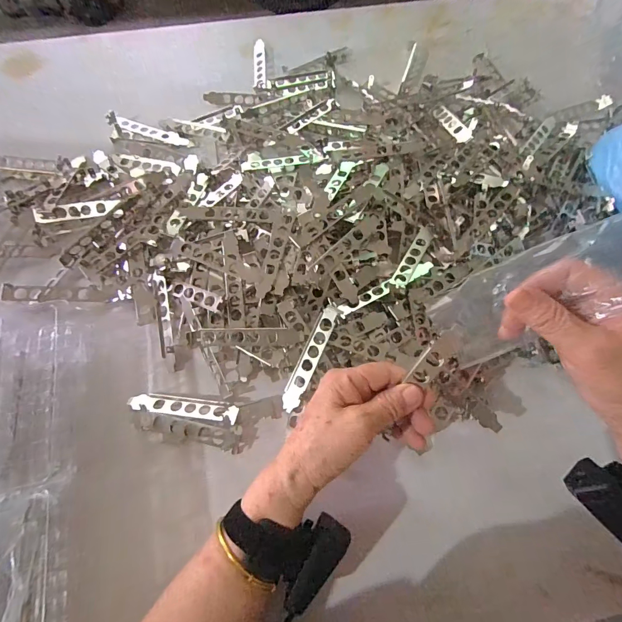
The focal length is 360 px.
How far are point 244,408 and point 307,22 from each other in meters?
0.689

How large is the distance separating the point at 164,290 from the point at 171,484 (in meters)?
0.206

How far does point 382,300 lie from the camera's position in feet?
1.331

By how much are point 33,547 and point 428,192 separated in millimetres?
529

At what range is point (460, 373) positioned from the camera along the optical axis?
402mm

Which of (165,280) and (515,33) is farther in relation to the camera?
(515,33)

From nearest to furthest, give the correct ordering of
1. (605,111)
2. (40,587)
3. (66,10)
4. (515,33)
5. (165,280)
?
(40,587) < (165,280) < (605,111) < (515,33) < (66,10)

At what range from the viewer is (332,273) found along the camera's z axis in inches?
15.67

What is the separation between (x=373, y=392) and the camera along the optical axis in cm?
31.0

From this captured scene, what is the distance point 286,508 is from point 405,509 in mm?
144

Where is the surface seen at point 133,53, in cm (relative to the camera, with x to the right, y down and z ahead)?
(-30.1, -43.6, 61.4)

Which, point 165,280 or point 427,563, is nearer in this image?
point 427,563

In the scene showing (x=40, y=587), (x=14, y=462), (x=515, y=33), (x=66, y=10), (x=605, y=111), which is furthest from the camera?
(x=66, y=10)

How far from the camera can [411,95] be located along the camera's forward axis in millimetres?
563

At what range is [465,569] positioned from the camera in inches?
13.42

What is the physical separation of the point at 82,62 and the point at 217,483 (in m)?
0.690

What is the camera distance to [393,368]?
1.022ft

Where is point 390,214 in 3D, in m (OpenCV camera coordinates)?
(0.097, -0.118, 0.443)

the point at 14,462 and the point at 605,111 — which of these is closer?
the point at 14,462

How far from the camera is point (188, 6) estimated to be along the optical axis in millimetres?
2080

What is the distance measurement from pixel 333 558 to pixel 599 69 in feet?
2.582

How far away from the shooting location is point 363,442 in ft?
0.901

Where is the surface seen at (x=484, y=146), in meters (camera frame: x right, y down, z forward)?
(0.235, -0.224, 0.492)
